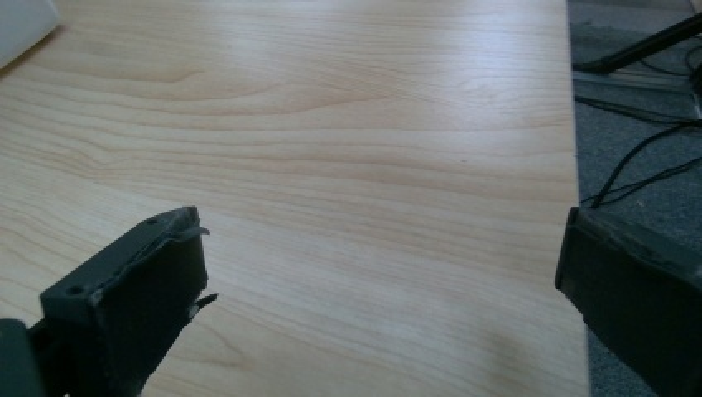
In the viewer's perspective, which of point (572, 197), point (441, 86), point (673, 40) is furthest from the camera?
point (673, 40)

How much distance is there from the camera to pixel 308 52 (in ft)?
0.685

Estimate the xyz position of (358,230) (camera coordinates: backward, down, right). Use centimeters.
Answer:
(-13.7, 1.2, 0.3)

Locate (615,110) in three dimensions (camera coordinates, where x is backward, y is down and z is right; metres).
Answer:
(-1.027, -0.254, 0.762)

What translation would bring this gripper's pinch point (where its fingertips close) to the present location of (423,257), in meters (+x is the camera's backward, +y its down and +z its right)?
(-0.017, 0.015, 0.017)

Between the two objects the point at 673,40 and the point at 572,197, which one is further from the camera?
the point at 673,40

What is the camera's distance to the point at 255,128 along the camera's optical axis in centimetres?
17.4

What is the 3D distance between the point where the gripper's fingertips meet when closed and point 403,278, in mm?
27

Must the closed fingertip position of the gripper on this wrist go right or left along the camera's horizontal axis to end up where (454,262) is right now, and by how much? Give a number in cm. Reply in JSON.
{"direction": "right", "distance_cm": 2.8}

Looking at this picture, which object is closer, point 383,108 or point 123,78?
point 383,108

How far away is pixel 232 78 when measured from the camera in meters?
0.199

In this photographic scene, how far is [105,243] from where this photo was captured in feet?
0.459

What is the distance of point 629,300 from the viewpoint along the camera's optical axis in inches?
2.68

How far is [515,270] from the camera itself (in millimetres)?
124

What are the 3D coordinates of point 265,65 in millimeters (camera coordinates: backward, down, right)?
(-204, -75, -48)

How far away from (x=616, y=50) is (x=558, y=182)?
1397mm

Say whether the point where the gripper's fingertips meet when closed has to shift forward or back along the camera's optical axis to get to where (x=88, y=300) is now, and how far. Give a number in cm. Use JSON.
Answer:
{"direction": "back", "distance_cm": 5.8}

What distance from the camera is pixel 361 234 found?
0.136 meters

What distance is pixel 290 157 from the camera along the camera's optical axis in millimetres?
161

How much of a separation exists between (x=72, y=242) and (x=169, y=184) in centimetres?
4.2

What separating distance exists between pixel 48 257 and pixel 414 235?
14.2 centimetres

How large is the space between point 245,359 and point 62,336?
0.065 meters

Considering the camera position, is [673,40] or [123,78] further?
[673,40]

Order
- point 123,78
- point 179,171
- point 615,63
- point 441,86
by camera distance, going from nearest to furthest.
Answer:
point 179,171, point 441,86, point 123,78, point 615,63

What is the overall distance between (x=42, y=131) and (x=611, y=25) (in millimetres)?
1643

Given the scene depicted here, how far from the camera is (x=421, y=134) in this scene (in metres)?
0.164

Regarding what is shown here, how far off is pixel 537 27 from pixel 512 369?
192 millimetres
